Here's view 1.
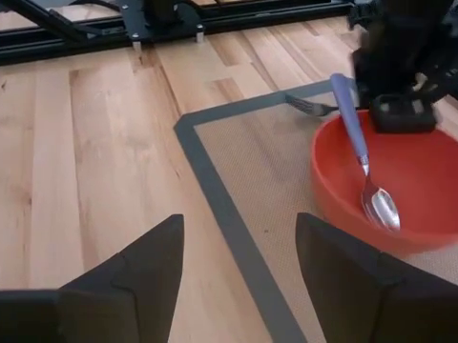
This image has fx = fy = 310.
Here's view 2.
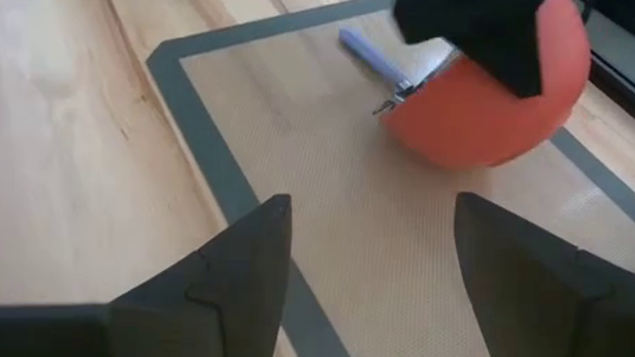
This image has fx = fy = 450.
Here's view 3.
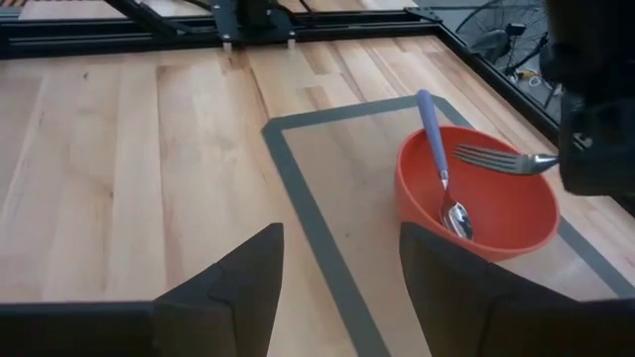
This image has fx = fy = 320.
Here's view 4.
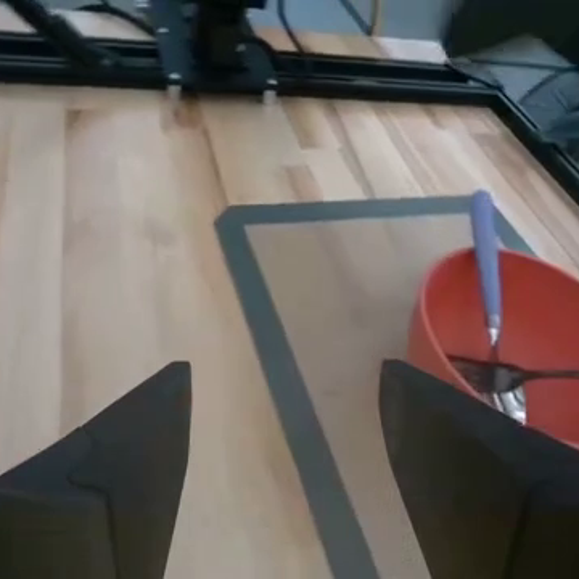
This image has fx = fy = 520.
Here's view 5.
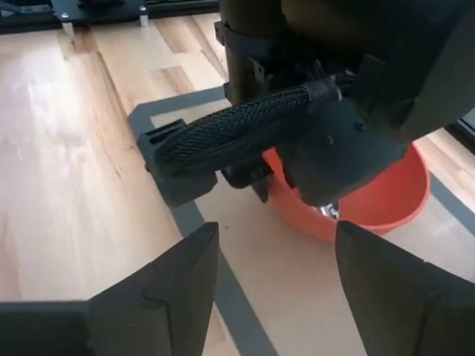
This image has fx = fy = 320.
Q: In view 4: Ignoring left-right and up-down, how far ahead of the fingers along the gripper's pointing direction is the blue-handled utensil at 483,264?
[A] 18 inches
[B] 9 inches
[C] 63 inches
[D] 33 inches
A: [B] 9 inches
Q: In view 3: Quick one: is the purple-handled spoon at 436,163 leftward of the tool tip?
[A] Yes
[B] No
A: [B] No
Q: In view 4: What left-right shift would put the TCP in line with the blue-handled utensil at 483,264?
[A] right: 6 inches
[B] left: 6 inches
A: [A] right: 6 inches
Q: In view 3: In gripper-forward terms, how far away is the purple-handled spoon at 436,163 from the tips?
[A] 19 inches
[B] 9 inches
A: [B] 9 inches
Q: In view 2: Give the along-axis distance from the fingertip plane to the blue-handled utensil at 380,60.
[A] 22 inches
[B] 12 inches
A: [B] 12 inches
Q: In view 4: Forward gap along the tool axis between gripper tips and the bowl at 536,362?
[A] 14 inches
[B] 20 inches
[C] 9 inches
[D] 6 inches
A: [C] 9 inches
